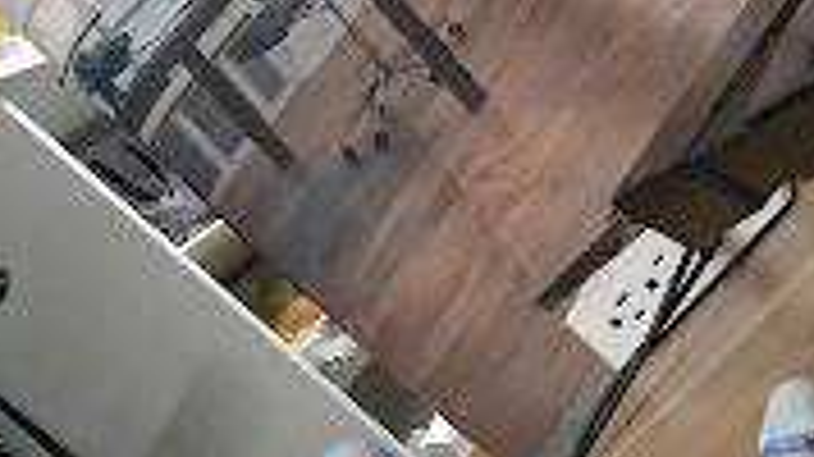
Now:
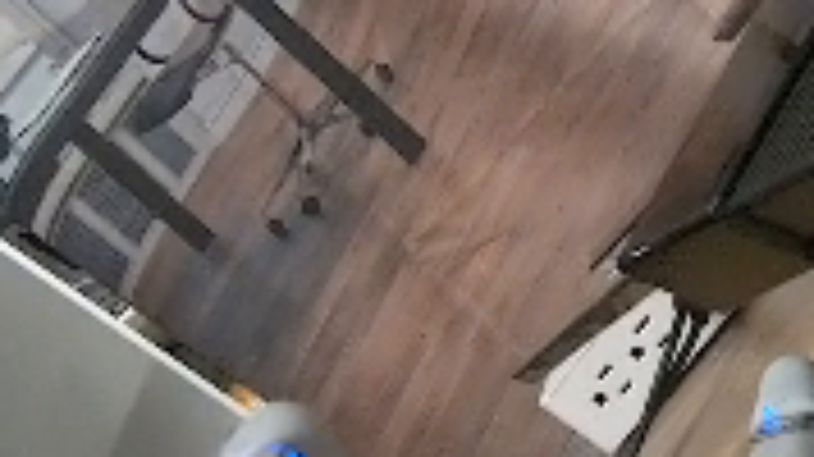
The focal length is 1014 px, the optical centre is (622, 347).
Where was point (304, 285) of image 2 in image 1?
[368, 209]
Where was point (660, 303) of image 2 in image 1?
[664, 243]
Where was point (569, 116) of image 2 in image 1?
[613, 82]
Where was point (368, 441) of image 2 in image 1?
[409, 355]
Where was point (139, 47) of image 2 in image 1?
out of view
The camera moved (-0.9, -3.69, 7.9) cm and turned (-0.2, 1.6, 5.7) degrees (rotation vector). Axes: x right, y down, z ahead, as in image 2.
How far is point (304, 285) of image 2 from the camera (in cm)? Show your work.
Match in image 1: (368, 209)
Lens distortion: small, but non-square pixels can throw off triangulation
Estimated depth ≈ 61.5 cm
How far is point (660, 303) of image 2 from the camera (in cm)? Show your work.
Match in image 1: (664, 243)
Lens distortion: small, but non-square pixels can throw off triangulation
Estimated depth ≈ 46.4 cm
